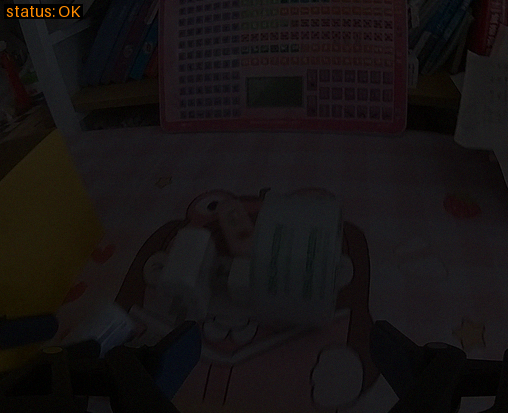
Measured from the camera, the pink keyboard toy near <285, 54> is 423 millimetres away.
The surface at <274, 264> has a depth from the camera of 196 millimetres.
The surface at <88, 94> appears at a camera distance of 589 millimetres.
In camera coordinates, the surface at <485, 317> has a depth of 218 millimetres.
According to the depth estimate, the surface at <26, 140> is 292 millimetres from the camera.
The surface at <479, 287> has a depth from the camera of 238 millimetres.
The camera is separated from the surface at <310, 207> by 208 millimetres.
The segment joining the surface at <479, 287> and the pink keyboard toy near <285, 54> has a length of 332 millimetres.
